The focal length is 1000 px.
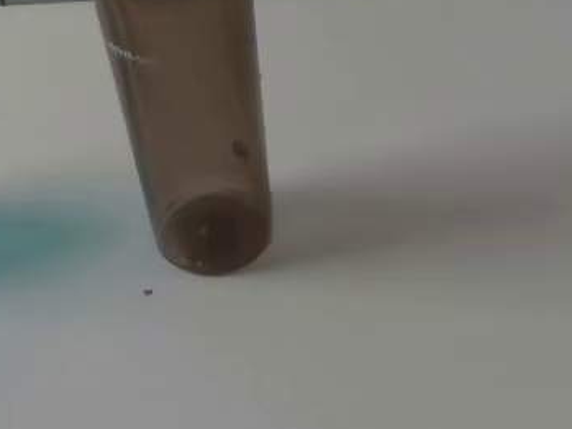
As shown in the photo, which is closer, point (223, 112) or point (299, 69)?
point (223, 112)

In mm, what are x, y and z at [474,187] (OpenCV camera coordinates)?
(97, -14, 522)

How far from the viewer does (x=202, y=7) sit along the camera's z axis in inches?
14.98

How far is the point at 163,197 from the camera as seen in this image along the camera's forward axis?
45.6 centimetres

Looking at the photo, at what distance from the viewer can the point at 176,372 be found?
446mm

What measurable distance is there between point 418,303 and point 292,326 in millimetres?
61

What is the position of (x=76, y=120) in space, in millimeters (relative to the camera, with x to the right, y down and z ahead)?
(-120, -54, 571)

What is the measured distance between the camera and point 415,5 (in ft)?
2.082

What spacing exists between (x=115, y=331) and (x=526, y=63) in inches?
11.41

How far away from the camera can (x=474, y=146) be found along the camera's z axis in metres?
0.543

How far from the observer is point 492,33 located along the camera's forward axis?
0.612m

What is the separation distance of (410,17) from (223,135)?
0.781 feet

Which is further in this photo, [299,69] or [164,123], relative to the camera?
[299,69]

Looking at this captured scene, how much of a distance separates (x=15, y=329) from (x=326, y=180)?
0.177m

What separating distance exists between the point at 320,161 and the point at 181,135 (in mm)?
132

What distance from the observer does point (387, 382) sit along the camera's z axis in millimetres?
438

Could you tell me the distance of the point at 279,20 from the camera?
63.1cm

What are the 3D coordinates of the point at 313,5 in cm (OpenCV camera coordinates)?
(1.7, -13.1, 64.0)

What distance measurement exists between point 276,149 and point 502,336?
166 mm

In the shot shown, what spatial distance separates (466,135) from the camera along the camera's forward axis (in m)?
0.550
